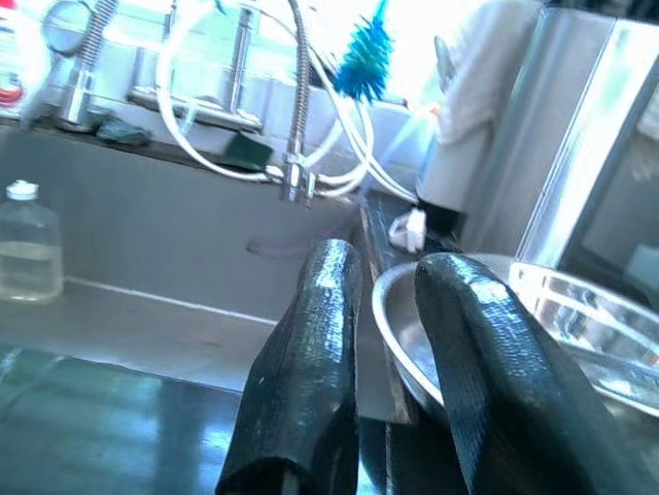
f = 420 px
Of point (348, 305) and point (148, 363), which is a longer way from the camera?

Point (148, 363)

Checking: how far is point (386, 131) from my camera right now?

22.5 inches

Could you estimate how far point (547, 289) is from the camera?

11.3 inches

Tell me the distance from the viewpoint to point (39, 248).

20.2 inches

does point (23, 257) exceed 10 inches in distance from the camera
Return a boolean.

True

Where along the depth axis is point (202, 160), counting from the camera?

20.4 inches

